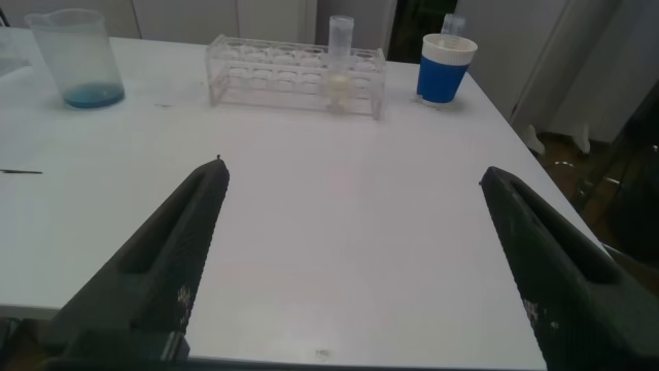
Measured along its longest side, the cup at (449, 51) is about 98 millimeters.
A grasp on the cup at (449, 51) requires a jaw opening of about 61 millimeters.
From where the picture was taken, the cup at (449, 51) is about 454 millimeters away.
